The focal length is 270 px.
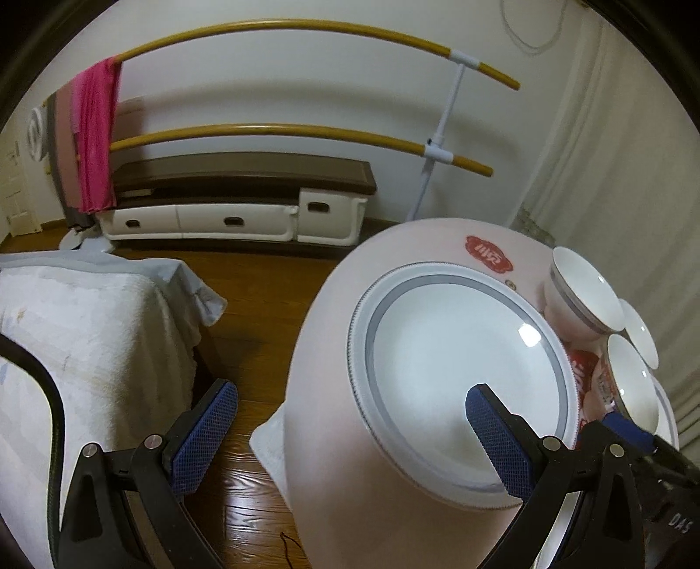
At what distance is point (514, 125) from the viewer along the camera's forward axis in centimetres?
107.4

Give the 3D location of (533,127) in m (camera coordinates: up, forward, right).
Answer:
(1.010, 1.056, 1.041)

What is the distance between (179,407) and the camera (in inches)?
22.26

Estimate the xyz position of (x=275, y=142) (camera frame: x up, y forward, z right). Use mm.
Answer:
(818, 1171, -384)

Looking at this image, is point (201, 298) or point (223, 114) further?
point (223, 114)

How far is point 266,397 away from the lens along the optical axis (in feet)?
3.07

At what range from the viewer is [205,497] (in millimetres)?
613

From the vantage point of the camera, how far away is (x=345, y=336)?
20.3 cm

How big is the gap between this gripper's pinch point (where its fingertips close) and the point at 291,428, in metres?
0.06

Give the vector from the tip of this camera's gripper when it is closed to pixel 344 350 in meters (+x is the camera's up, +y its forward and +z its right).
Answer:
(0.002, 0.063, -0.004)

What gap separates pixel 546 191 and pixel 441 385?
152.7 cm

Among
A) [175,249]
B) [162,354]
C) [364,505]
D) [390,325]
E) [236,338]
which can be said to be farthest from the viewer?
[175,249]

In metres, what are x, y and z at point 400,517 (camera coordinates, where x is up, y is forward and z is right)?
(-0.122, 0.120, 0.028)

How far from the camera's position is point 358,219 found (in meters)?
1.17

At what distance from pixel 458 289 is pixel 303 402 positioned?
0.17 meters

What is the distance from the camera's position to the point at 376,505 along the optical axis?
124 millimetres

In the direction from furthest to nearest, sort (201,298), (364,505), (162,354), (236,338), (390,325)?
(236,338) > (201,298) > (162,354) > (390,325) > (364,505)

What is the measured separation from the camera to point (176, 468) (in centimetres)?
5.4

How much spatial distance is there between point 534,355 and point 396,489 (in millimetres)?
164

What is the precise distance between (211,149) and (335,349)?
1.47m

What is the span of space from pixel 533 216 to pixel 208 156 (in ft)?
5.86

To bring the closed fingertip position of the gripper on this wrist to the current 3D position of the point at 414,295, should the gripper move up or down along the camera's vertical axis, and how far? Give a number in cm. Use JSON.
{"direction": "up", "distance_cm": 4.2}

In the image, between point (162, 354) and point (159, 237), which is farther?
point (159, 237)

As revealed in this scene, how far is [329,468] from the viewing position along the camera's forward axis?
0.447ft

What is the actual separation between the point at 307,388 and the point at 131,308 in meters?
0.48

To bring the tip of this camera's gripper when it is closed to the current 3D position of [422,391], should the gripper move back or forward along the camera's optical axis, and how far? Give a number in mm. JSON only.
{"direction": "forward", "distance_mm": 49}
